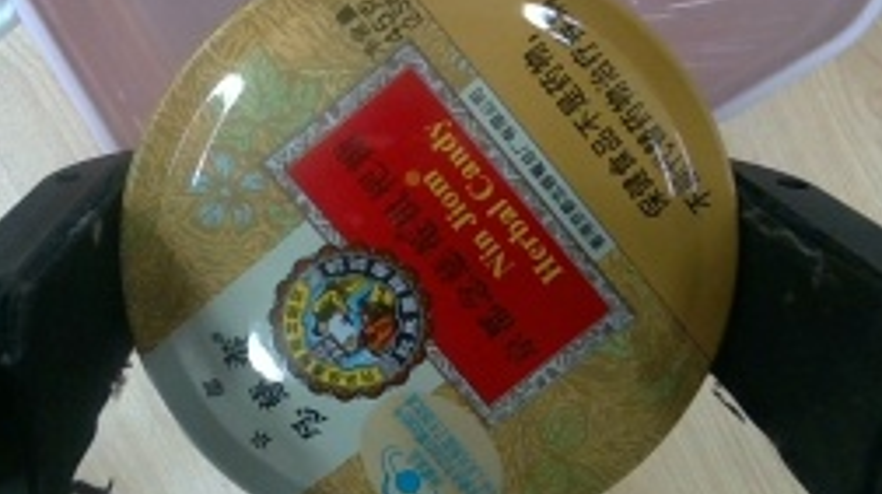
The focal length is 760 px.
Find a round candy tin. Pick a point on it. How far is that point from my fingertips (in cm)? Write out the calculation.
Where the fingertips would meet: pixel (398, 212), depth ≈ 11.2 cm
Round candy tin: pixel (428, 197), depth ≈ 8.1 cm
Ahead = object depth - fingertip depth = 8.1 - 11.2 = -3.1 cm
Right of the fingertips ≈ 0.1 cm
Down from the fingertips ≈ -0.3 cm
Total distance = √(ahead² + right² + down²) = √((-3.1)² + 0.1² + (-0.3)²) = 3.1 cm
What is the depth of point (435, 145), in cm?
8.0
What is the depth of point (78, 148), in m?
0.26
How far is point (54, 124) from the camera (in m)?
0.26
